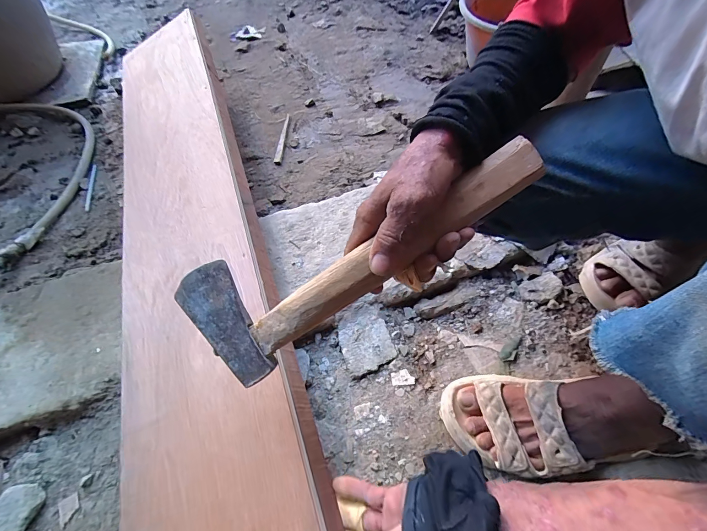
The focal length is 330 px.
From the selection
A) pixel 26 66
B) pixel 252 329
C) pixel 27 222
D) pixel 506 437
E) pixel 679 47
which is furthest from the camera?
pixel 26 66

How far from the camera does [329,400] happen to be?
47.3cm

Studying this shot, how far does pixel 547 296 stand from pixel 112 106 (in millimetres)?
1294

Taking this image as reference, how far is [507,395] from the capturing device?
0.416 m

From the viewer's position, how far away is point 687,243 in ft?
1.506

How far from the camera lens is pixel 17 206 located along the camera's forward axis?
2.530 ft

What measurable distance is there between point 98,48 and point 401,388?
1.672m

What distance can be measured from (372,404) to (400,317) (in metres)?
0.140

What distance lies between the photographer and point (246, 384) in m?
0.296

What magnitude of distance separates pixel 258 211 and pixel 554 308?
0.579 m

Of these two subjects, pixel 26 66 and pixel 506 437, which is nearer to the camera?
pixel 506 437

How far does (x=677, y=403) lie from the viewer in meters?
0.191

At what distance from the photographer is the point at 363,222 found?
28.6 centimetres

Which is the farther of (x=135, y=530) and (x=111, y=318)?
(x=111, y=318)

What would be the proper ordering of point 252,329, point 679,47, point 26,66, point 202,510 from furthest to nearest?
point 26,66 → point 202,510 → point 252,329 → point 679,47

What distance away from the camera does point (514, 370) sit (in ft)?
1.535

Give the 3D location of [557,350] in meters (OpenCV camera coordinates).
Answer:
(0.305, 0.127, 0.486)

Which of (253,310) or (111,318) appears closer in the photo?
(253,310)

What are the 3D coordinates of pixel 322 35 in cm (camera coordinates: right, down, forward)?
(-11.4, -84.3, 119.8)

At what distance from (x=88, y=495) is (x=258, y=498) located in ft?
0.978

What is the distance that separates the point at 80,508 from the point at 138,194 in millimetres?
507

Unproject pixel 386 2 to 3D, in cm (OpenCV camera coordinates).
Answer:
(13.9, -111.4, 138.4)

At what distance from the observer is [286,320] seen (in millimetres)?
291
